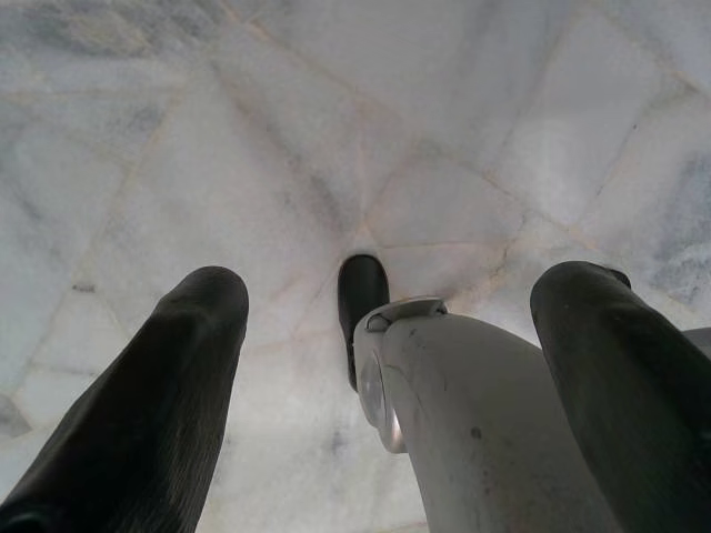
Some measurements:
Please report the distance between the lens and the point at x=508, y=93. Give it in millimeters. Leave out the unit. 582
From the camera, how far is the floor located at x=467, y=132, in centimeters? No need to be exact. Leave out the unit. 58
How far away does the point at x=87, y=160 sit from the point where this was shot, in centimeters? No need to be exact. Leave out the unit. 58
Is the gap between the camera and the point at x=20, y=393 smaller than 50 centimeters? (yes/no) No.
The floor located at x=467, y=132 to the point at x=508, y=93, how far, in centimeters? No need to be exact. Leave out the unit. 7
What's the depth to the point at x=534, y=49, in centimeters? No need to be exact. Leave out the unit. 58
